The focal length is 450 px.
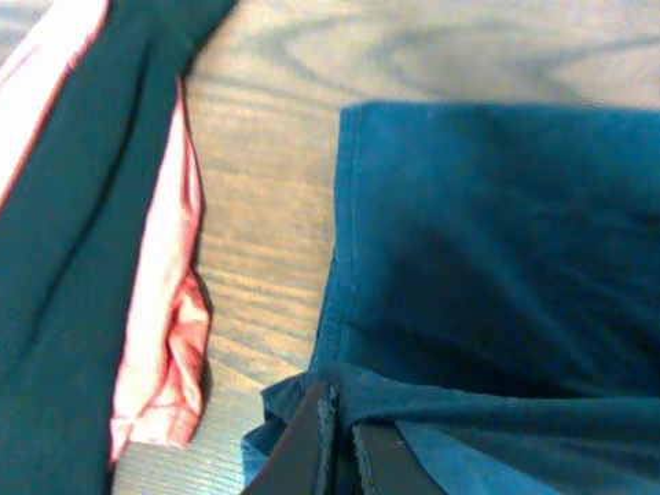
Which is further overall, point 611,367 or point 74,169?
point 74,169

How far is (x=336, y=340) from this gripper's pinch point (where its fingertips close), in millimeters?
178

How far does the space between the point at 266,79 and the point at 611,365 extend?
0.977ft

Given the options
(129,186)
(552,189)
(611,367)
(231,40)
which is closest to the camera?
(611,367)

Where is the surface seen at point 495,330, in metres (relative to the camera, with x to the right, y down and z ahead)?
(0.097, 0.049, 0.258)

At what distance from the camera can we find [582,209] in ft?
0.885

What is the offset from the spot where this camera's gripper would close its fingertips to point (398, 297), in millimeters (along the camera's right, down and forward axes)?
(39, -3, 176)

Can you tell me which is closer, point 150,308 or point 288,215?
point 150,308

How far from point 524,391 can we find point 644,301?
0.087 metres

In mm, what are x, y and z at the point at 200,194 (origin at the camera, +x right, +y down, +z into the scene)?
(-90, -37, 311)

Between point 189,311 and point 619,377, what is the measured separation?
0.834ft

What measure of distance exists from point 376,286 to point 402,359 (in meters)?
0.046

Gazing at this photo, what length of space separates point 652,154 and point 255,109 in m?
0.268

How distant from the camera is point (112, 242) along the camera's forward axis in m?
0.291

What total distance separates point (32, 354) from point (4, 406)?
0.108ft

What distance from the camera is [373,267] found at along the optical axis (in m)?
0.276

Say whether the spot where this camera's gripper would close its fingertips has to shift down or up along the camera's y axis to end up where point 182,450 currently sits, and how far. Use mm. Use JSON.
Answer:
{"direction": "down", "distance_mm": 88}

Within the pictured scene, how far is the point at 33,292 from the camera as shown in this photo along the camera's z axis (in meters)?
0.277

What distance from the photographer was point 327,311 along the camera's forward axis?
279 mm

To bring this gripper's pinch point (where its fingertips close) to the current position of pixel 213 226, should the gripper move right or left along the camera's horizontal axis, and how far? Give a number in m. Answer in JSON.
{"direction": "left", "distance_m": 0.081}

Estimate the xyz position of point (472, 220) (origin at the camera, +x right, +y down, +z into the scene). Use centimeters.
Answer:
(8.9, -1.7, 27.5)

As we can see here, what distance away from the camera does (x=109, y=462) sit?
26.5cm

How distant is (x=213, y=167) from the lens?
322 millimetres

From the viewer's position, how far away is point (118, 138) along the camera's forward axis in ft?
0.989

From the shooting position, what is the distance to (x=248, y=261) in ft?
0.977

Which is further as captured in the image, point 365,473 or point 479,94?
point 479,94

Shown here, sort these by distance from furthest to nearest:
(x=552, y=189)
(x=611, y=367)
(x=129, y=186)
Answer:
(x=129, y=186), (x=552, y=189), (x=611, y=367)
